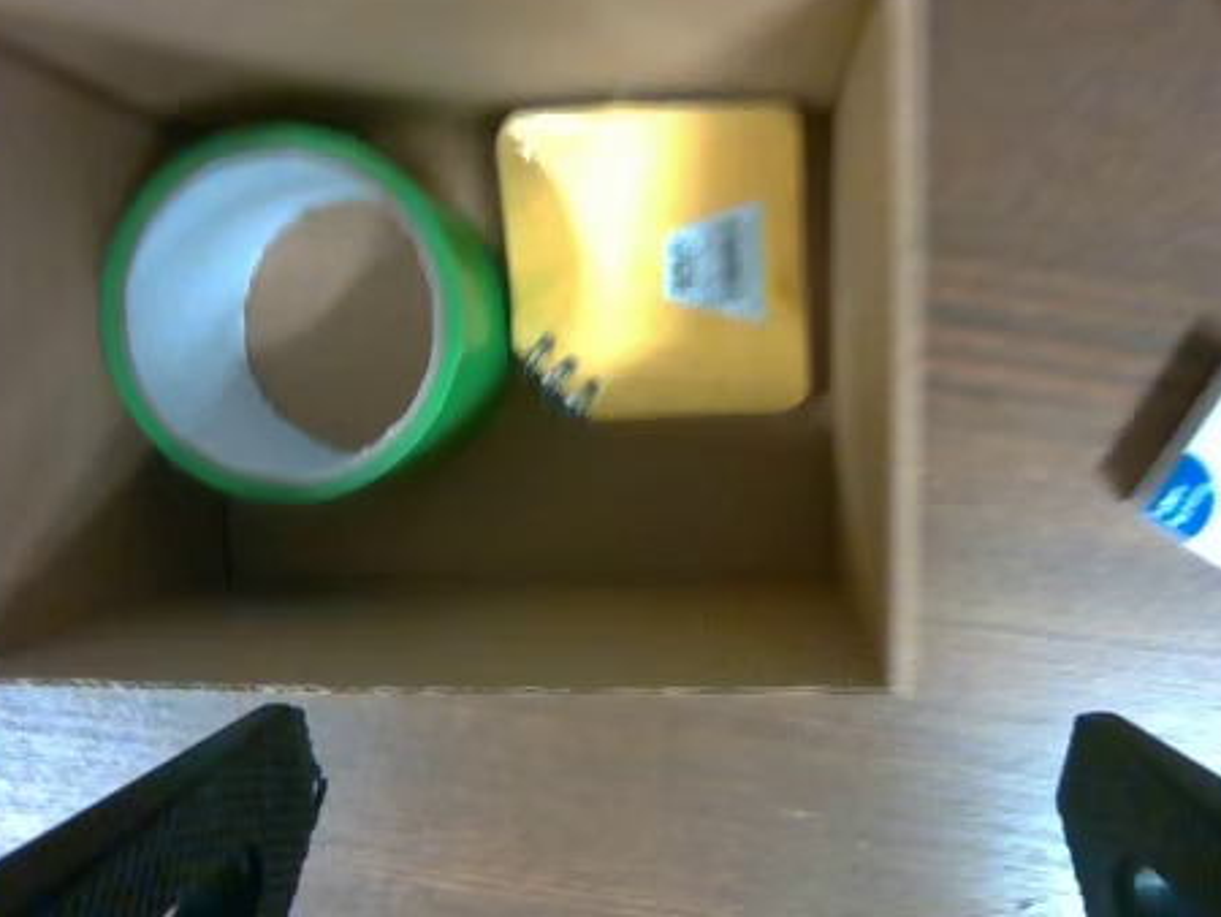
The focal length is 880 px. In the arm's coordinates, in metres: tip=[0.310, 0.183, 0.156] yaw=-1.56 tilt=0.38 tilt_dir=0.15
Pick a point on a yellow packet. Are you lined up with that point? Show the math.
Yellow packet: at (649, 185)
Spot straight below the gripper: (726, 515)
Gap right in the image ≈ -0.020 m
Gap up in the image ≈ 0.089 m
Image right, in the arm's axes = (cos(yaw), sin(yaw)) = (cos(-1.56), sin(-1.56)) = (0.011, -1.000)
Image up, in the arm's axes = (-sin(yaw), cos(yaw)) = (1.000, 0.011)
Move = gap right · image right + gap up · image up = -0.020 · (0.011, -1.000) + 0.089 · (1.000, 0.011) = (0.089, 0.021) m
Goal = tip + move = (0.310, 0.183) + (0.089, 0.021) = (0.399, 0.204) m
Length of the move = √(0.089² + 0.021²) = 0.091 m
Lined up (within 0.02 m)? 0.091 ≥ 0.02, so no
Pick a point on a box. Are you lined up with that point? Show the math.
Box: at (660, 554)
Spot straight below the gripper: (726, 515)
Gap right in the image ≈ -0.019 m
Gap up in the image ≈ -0.013 m
Image right, in the arm's axes = (cos(yaw), sin(yaw)) = (cos(-1.56), sin(-1.56)) = (0.011, -1.000)
Image up, in the arm's axes = (-sin(yaw), cos(yaw)) = (1.000, 0.011)
Move = gap right · image right + gap up · image up = -0.019 · (0.011, -1.000) + (-0.013) · (1.000, 0.011) = (-0.013, 0.019) m
Goal = tip + move = (0.310, 0.183) + (-0.013, 0.019) = (0.297, 0.202) m
Length of the move = √((-0.013)² + 0.019²) = 0.023 m
Lined up (within 0.02 m)? 0.023 ≥ 0.02, so no
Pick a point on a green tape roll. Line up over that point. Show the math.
Green tape roll: at (269, 172)
Spot straight below the gripper: (726, 515)
Gap right in the image ≈ -0.115 m
Gap up in the image ≈ 0.091 m
Image right, in the arm's axes = (cos(yaw), sin(yaw)) = (cos(-1.56), sin(-1.56)) = (0.011, -1.000)
Image up, in the arm's axes = (-sin(yaw), cos(yaw)) = (1.000, 0.011)
Move = gap right · image right + gap up · image up = -0.115 · (0.011, -1.000) + 0.091 · (1.000, 0.011) = (0.090, 0.116) m
Goal = tip + move = (0.310, 0.183) + (0.090, 0.116) = (0.400, 0.299) m
Length of the move = √(0.090² + 0.116²) = 0.147 m
Lined up before the move (within 0.02 m)? 0.147 ≥ 0.02, so no
